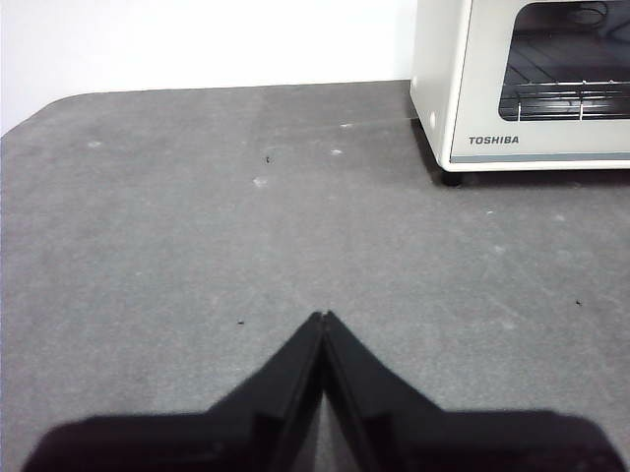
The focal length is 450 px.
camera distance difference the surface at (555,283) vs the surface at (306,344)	19.8 cm
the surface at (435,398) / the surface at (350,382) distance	16.5 cm
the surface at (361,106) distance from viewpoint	60.5 cm
